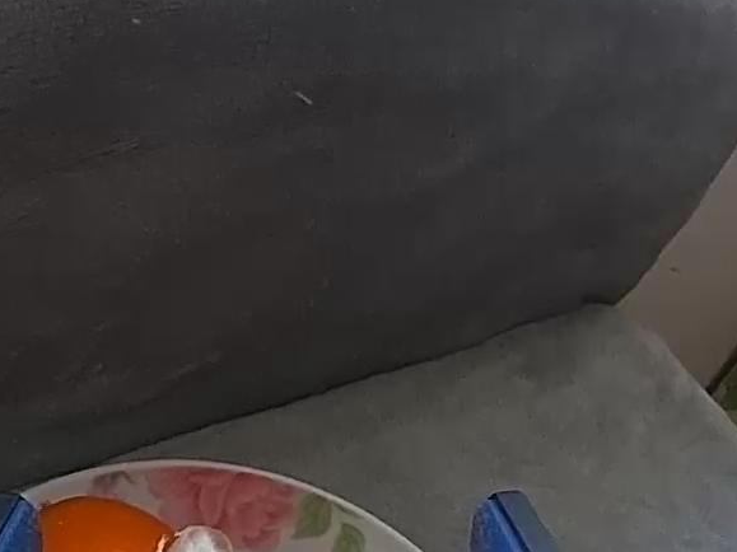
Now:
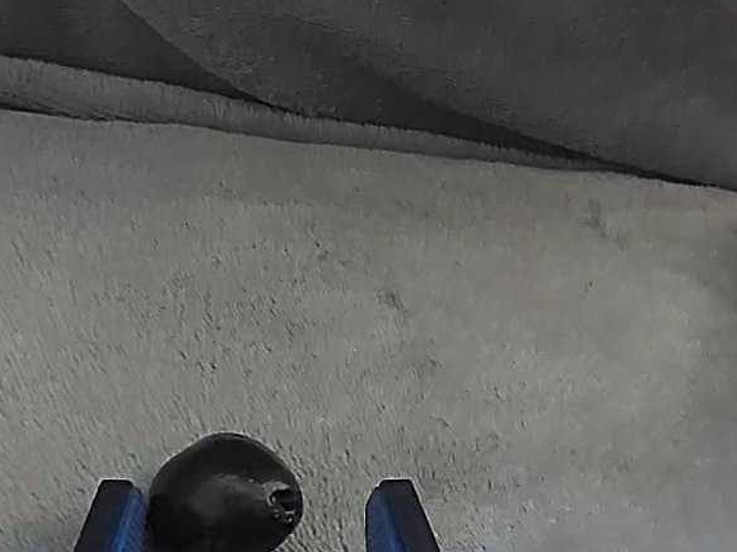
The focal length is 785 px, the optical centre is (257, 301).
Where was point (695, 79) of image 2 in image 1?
out of view
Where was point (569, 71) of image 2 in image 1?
out of view
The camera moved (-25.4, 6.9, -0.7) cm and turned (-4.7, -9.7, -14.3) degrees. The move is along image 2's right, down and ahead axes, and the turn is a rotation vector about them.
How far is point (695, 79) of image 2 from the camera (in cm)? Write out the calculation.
In image 1: out of view, so can't triangulate
Depth by eye: about 21.5 cm
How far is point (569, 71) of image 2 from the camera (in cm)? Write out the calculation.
In image 1: out of view, so can't triangulate
Depth by eye: about 20.5 cm
